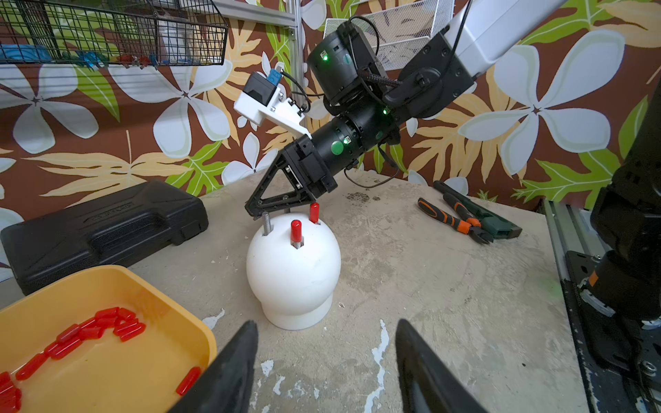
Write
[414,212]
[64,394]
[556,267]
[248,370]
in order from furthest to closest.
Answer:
1. [414,212]
2. [556,267]
3. [64,394]
4. [248,370]

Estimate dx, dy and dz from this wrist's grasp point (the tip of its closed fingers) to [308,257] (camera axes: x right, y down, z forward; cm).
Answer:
(-2.1, 0.6, 15.8)

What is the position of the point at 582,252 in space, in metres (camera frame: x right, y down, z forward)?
(0.441, 0.081, 0.400)

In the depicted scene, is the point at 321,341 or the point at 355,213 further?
the point at 355,213

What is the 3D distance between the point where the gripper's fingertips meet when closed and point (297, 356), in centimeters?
20.2

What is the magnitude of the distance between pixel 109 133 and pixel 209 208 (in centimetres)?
22.0

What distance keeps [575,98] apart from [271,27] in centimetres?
75.3

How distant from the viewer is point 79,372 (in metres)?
0.24

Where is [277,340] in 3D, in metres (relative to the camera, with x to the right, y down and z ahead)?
(-0.060, 0.153, 0.275)

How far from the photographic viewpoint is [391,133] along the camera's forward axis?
0.951 ft

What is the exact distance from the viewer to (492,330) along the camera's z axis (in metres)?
0.28

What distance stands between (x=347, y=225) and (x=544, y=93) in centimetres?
48.1

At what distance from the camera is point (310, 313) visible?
0.903 ft

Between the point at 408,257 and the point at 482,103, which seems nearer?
the point at 408,257

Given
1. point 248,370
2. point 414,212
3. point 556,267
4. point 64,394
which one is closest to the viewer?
point 248,370

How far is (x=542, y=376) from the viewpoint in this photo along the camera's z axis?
243 mm

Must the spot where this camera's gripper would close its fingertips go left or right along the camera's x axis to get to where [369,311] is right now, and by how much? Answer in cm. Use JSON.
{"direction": "right", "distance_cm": 5.4}

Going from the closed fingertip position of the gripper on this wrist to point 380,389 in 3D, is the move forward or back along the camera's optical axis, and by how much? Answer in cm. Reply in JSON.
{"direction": "forward", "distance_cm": 13.8}

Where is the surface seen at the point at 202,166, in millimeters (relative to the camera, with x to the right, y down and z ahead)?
(-332, -89, 613)

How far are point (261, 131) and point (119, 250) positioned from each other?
498 mm

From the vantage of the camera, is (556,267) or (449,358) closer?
(449,358)

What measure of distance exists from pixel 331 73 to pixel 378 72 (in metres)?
0.05

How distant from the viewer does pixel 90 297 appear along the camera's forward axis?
284mm

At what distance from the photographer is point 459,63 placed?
0.22m

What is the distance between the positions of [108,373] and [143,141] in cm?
41.7

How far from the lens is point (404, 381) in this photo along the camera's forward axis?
8.4 cm

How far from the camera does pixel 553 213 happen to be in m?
0.50
